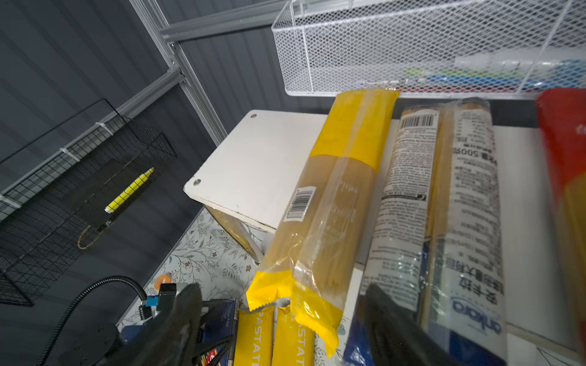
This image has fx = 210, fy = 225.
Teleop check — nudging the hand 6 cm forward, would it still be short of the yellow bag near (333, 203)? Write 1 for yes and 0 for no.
1

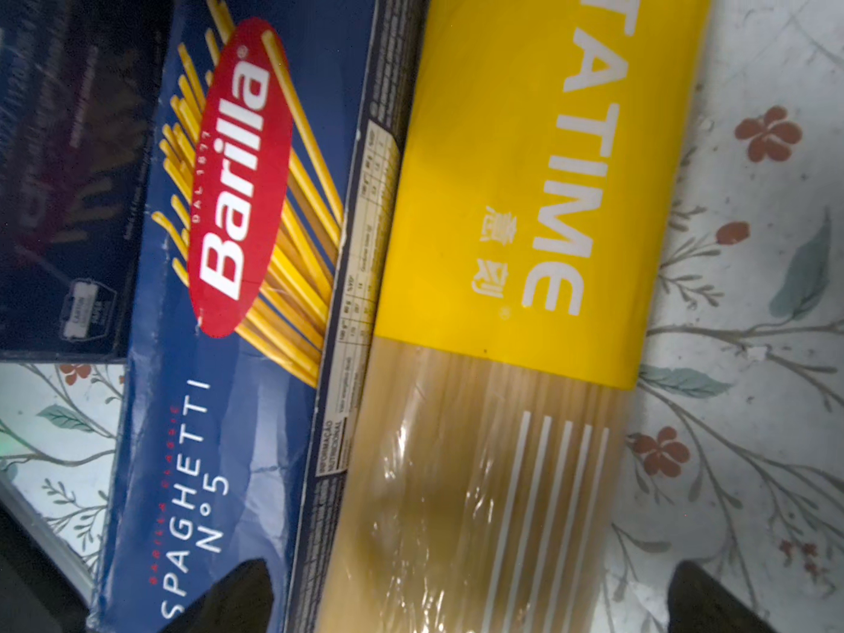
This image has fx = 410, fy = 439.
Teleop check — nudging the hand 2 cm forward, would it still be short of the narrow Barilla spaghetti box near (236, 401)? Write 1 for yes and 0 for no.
1

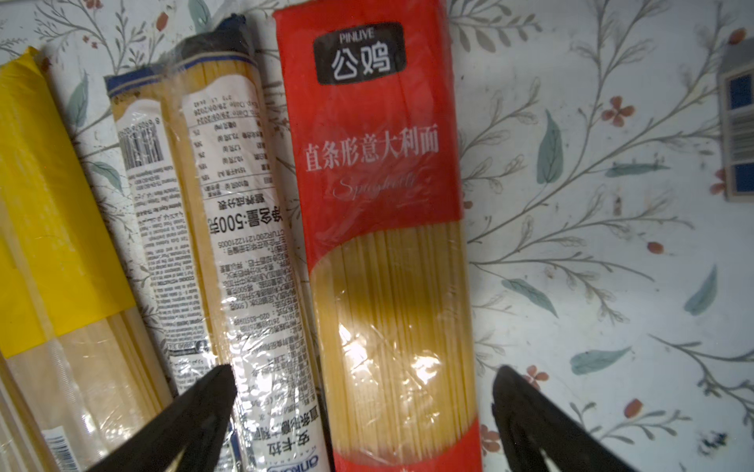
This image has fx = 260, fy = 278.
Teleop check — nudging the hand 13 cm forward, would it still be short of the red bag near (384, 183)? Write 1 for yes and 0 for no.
0

